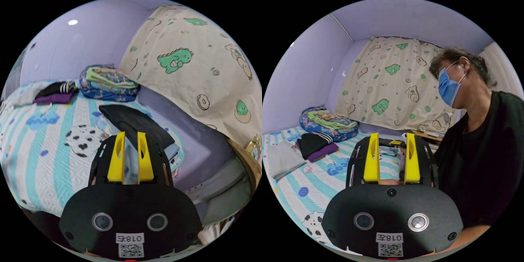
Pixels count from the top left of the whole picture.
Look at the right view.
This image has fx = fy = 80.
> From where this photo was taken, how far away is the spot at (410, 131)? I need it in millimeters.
1249 mm
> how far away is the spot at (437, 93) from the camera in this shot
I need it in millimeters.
1089 mm
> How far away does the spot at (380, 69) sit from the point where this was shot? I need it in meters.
1.020 m
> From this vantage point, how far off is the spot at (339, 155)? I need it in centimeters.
60.6 cm
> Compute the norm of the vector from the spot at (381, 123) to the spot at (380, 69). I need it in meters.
0.938 m
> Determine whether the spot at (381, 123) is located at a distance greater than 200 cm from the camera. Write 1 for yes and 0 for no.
0
